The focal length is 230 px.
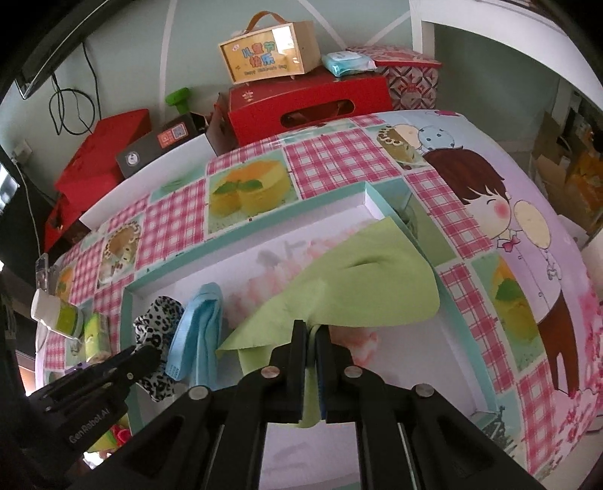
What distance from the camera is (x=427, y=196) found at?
223 mm

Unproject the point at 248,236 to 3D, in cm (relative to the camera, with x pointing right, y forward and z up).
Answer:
(-5.5, 21.9, 2.8)

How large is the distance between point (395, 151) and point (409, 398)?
11.55 inches

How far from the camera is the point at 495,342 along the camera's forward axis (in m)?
0.137

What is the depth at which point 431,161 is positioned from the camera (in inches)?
9.64

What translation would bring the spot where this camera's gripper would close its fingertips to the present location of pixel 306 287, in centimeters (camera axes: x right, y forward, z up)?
(0.0, 0.8, 2.4)

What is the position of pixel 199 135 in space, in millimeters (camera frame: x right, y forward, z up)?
(-196, 347, 242)

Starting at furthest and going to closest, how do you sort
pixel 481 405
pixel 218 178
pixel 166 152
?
1. pixel 166 152
2. pixel 218 178
3. pixel 481 405

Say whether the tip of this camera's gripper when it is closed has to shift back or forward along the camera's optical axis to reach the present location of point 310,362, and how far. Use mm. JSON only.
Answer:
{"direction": "back", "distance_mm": 24}

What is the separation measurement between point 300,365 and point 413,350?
0.372 ft

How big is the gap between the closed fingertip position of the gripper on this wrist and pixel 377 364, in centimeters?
7.0

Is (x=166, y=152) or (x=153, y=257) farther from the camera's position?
(x=166, y=152)

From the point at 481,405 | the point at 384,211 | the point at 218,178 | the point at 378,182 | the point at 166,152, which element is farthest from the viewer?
the point at 166,152

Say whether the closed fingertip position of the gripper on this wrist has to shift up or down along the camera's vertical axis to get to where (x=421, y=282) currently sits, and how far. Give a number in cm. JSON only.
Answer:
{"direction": "up", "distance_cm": 2.7}

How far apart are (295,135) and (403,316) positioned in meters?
0.313

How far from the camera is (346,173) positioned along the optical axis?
0.848ft

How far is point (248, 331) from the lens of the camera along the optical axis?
14.2 cm

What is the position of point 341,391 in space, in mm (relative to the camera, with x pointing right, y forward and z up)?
(13, 72, -44)

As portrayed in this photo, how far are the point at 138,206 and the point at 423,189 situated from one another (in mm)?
442

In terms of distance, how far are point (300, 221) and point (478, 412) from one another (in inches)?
9.28

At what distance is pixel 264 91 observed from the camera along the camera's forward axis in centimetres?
38.0

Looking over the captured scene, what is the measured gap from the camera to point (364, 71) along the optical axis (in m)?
0.353

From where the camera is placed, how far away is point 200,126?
0.343 m

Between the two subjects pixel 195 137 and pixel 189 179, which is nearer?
pixel 189 179

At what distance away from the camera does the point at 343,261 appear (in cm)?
14.3

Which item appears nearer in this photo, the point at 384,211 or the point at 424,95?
the point at 384,211

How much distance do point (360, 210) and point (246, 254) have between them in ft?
0.406
